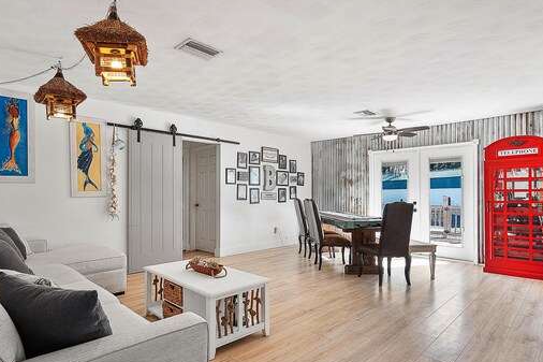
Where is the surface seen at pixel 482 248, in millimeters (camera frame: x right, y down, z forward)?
(3346, 1083, 5449)

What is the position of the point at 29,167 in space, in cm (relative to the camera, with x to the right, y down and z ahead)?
(-287, -16, 369)

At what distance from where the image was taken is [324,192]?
760cm

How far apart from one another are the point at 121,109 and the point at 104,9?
260 cm

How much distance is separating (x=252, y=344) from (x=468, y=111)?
4443 millimetres

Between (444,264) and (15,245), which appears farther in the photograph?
(444,264)

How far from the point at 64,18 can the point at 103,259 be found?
2306 mm

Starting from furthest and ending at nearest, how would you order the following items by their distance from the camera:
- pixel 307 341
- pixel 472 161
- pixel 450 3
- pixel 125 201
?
pixel 472 161 > pixel 125 201 > pixel 307 341 > pixel 450 3

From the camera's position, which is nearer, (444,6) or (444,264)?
(444,6)

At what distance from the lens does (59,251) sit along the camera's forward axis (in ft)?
11.1

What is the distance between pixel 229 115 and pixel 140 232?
225 centimetres

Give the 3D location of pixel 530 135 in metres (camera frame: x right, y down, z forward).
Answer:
(3.70, -0.64, 4.97)

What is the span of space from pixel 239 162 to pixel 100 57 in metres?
4.64

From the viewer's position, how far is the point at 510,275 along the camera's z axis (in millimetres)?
4925

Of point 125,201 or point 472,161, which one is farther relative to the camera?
point 472,161

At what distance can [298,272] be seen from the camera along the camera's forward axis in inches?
190

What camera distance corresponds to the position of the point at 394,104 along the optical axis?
458 centimetres

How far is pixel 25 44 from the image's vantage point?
2599mm

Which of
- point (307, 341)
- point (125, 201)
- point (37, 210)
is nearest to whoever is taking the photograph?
point (307, 341)

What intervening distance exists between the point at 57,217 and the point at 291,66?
10.9ft

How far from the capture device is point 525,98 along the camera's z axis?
431 cm

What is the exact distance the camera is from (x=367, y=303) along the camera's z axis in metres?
3.52

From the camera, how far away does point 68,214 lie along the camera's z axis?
3.97m
